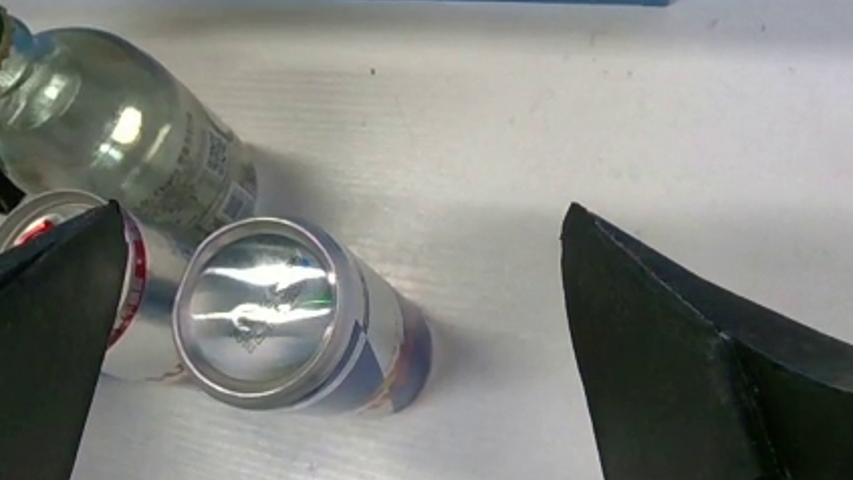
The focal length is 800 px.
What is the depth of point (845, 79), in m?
0.32
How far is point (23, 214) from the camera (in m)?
0.23
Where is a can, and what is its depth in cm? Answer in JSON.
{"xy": [285, 325], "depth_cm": 20.1}
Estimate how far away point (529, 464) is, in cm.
30.0
